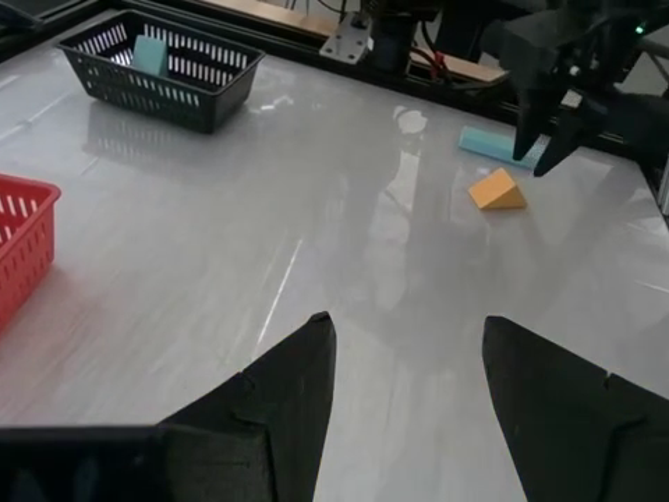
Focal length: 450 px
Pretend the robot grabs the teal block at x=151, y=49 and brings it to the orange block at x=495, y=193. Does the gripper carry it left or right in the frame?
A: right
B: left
A
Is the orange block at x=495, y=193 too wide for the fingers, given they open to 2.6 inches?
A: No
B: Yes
A
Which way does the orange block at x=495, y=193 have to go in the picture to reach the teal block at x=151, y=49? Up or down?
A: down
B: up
B
